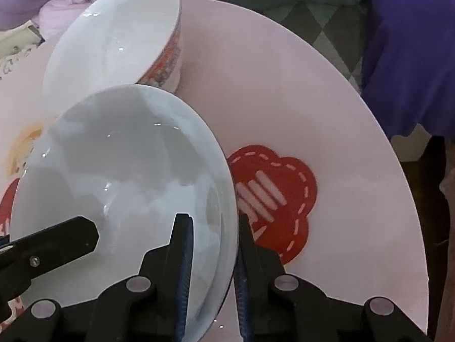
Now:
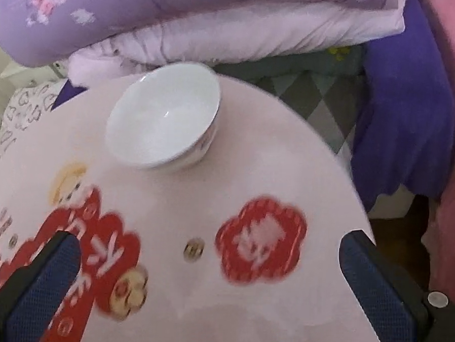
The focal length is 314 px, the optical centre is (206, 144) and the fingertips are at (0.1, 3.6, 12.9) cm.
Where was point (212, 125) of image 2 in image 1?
[171, 47]
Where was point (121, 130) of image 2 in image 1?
[64, 70]
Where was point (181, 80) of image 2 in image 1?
out of view
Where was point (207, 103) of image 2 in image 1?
[164, 19]
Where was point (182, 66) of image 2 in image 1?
out of view
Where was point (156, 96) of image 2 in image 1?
[105, 23]
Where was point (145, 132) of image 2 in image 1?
[92, 68]
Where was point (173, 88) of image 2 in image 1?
[125, 10]
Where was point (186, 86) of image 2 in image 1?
[139, 5]
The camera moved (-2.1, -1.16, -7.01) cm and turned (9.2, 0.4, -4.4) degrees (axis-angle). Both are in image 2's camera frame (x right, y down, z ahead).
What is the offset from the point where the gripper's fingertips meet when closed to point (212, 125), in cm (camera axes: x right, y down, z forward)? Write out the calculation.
In image 1: (171, 47)
Lens distortion: small
Corrected for the turn = (171, 47) rotated by (-9.2, -0.4, 4.4) degrees = (175, 98)
Disparity in x = 175 − 212 = -37 px
Pixels from centre = 175 − 206 = -31 px
Depth = (focal length × move right − pixels from centre × move ahead) ÷ disparity = (314 × (-2.1) − (-31) × (-7.01)) ÷ (-37) = (-659.4 − 217.31) ÷ (-37) = -876.71 ÷ (-37) = 23.7 cm
Right of the camera = (x − centre x) × depth ÷ focal length = (212 − 206) × 23.7 ÷ 314 = 0.5 cm
Down from the camera = (y − centre y) × depth ÷ focal length = (125 − 144) × 23.7 ÷ 314 = -1.4 cm
Offset = (right, down, depth) − fingertips = (0.5, -1.4, 23.7) − (0.1, 3.6, 12.9) = (0.4, -5.0, 10.8) cm
Would the fingertips close on that exact spot? no
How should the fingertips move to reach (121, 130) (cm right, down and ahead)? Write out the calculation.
In image 1: (64, 70)
Lens distortion: too large to triangulate
Estimated depth ≈ 27.2 cm
Right of the camera ≈ -7.6 cm
Down from the camera ≈ -1.3 cm
Offset = (right, down, depth) − fingertips = (-7.6, -1.3, 27.2) − (0.1, 3.6, 12.9) = (-7.7, -4.9, 14.3) cm
Would the fingertips close on that exact spot? no
